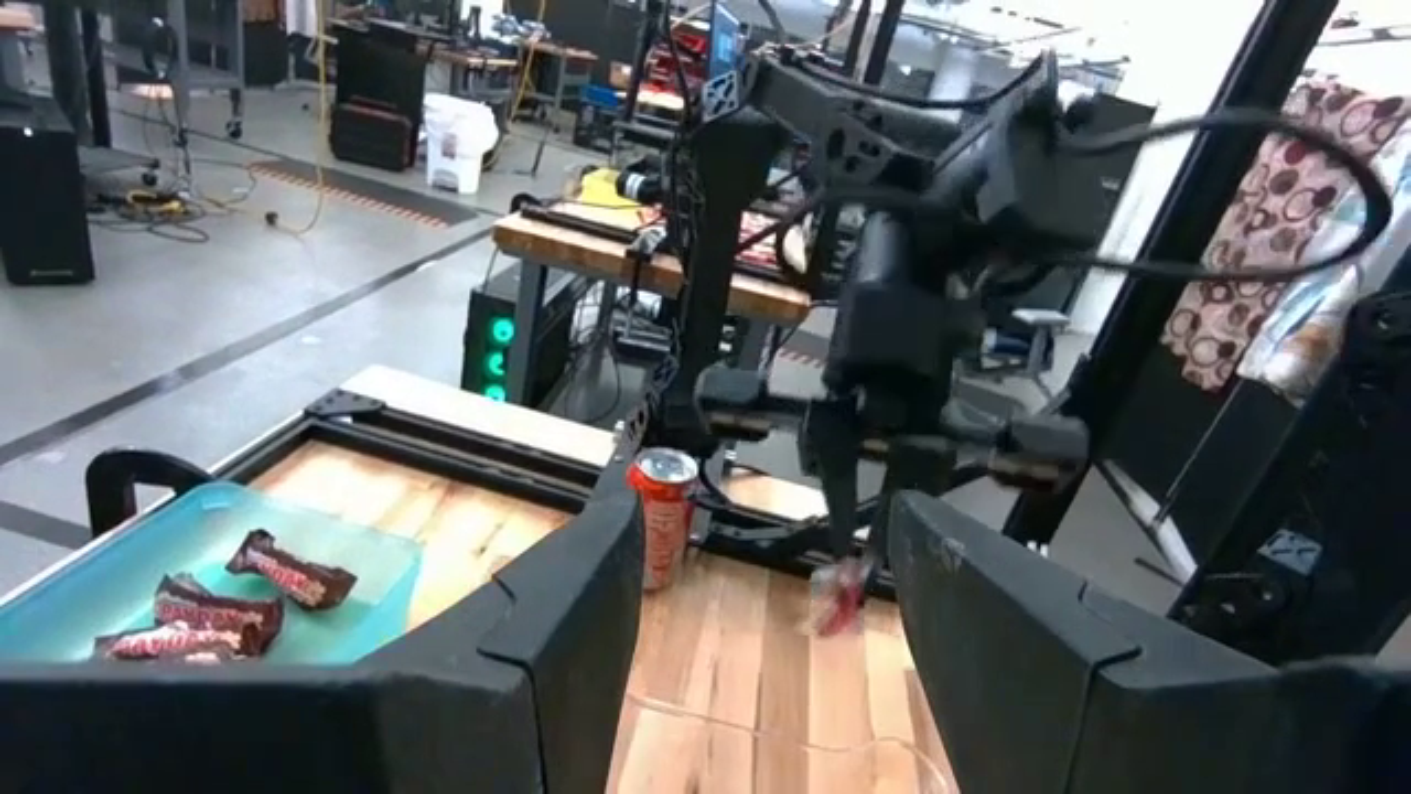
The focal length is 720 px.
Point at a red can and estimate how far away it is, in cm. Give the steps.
Pixel: (664, 470)
Edge pixels: (663, 448), (663, 587)
Span in the image = 587 − 448 = 139 px
Actual span ≈ 12.9 cm
Depth = focal length × actual span ÷ span in the image = 720 × 12.9 ÷ 139 = 66.8 cm
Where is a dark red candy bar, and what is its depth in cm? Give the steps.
Pixel: (316, 583)
Edge pixels: (240, 547), (345, 598)
Span in the image = √((345 − 240)² + (598 − 547)²) = 117 px
Actual span ≈ 9.0 cm
Depth = focal length × actual span ÷ span in the image = 720 × 9.0 ÷ 117 = 55.4 cm
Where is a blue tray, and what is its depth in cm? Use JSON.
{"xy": [91, 603], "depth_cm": 47.5}
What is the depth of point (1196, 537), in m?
2.81
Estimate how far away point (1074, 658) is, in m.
0.06
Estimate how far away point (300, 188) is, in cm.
449.7
